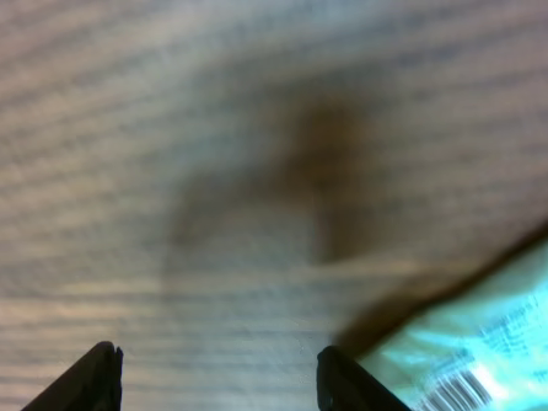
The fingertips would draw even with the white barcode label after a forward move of 1.8 centimeters.
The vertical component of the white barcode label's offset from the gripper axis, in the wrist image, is 3.0 centimeters down.
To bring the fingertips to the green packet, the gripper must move 8.2 centimeters to the right, 1.8 centimeters down and 1.8 centimeters forward.
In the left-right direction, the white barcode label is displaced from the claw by 7.2 centimeters to the right.
